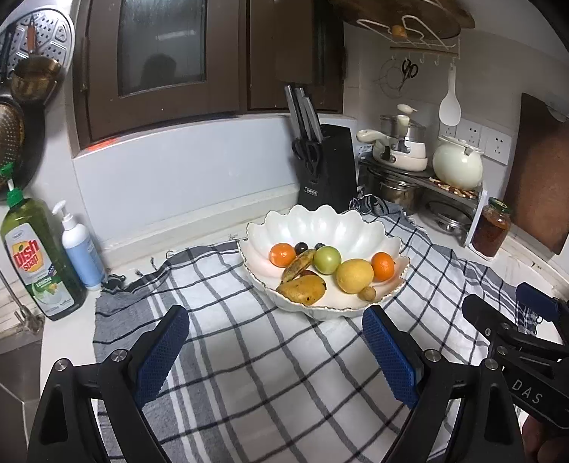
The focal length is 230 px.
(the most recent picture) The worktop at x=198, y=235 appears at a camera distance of 51.2cm.
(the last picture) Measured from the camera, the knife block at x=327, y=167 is 51.7cm away.
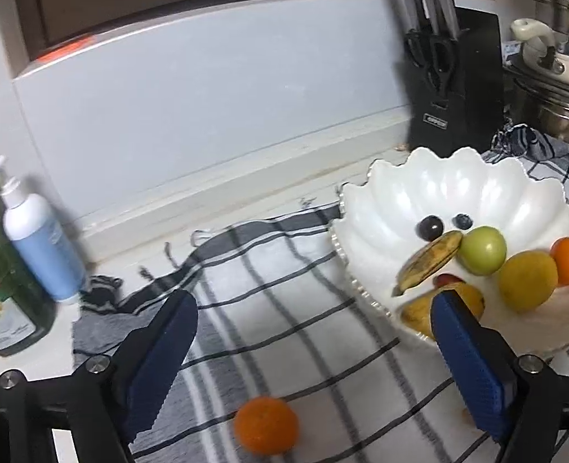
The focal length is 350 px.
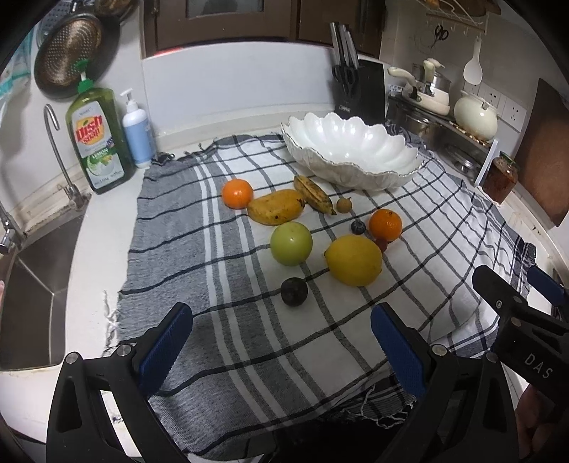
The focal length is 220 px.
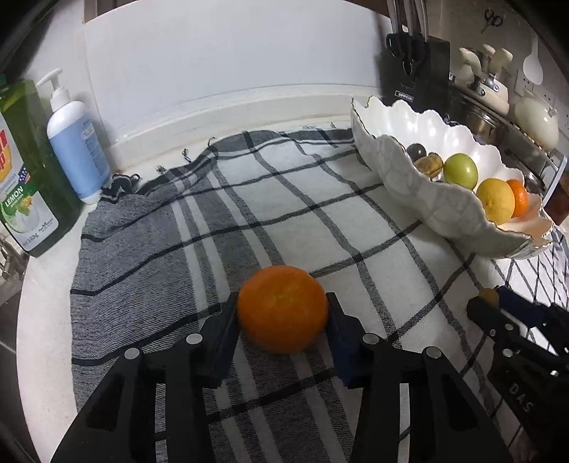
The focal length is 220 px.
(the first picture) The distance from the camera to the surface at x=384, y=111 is 66.9cm.
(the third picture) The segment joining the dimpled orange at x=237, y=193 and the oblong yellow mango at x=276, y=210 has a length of 6.5cm.
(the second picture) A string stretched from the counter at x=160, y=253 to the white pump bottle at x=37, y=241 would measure 15.7cm.
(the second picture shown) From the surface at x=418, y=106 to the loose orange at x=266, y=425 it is 46.4cm.
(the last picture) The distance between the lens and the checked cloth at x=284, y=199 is 19.5cm.
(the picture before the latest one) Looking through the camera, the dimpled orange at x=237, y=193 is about 29.5cm away.
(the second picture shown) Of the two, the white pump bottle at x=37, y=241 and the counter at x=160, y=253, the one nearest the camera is the white pump bottle.
